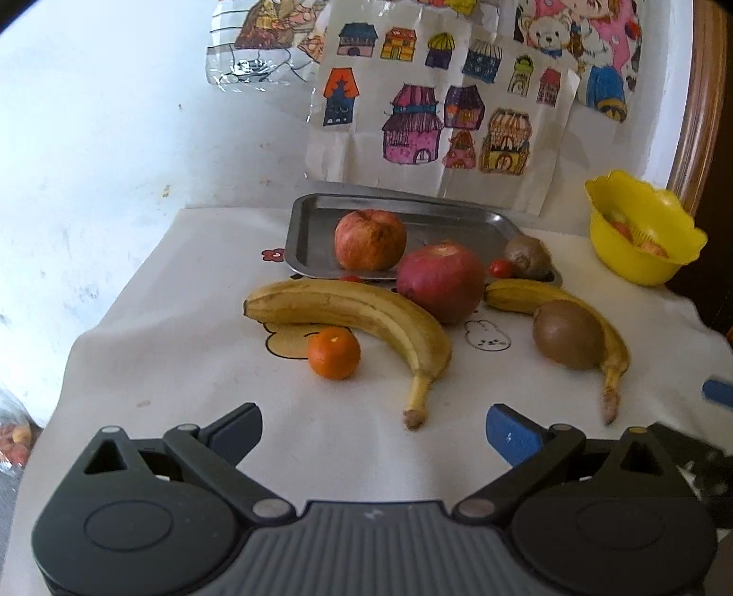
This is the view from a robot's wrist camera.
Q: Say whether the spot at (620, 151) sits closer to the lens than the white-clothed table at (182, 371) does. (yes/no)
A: No
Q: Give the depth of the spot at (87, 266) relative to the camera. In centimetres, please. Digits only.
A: 46
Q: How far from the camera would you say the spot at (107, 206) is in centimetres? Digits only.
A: 42
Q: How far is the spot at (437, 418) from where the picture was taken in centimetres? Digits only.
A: 20
